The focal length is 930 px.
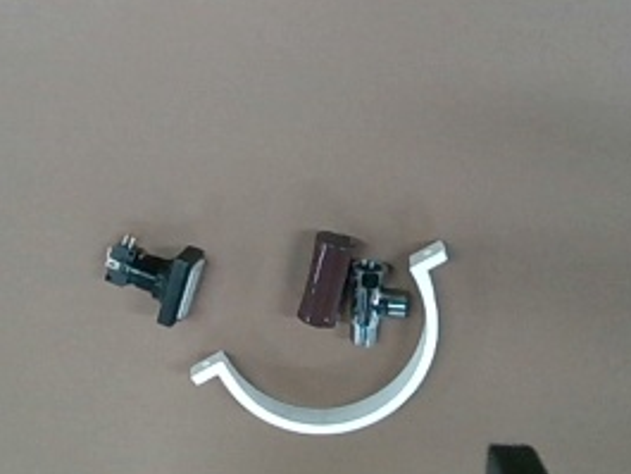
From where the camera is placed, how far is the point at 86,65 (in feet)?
2.002

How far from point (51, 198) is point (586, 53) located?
37.7 cm

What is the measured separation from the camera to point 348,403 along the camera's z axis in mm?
682

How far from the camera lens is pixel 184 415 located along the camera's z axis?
68.7 cm

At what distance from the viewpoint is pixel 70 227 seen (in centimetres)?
64.4

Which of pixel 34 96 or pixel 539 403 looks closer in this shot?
pixel 34 96

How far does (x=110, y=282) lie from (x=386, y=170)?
21.0 cm

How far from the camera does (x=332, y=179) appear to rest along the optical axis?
0.634 meters

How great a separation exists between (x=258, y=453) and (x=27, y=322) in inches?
7.64

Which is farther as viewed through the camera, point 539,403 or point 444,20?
point 539,403

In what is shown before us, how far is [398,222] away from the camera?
64.3 cm

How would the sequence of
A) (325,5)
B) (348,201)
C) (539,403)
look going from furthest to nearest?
(539,403) > (348,201) > (325,5)

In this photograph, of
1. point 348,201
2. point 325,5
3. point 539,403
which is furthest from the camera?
point 539,403

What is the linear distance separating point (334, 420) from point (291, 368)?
47 millimetres

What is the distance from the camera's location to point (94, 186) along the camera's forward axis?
2.084 ft

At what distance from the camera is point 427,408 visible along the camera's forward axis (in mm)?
685

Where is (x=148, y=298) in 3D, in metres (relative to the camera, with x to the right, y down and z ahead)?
(-0.119, 0.043, 0.660)

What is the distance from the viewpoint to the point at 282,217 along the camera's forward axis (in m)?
0.642

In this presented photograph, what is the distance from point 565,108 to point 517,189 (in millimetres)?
63

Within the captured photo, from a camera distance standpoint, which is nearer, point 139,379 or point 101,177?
point 101,177

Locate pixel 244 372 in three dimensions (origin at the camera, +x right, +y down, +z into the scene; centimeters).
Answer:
(-5.2, 9.7, 67.7)

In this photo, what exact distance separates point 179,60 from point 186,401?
0.815 feet

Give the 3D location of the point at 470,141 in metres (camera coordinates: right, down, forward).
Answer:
(0.104, -0.065, 0.626)
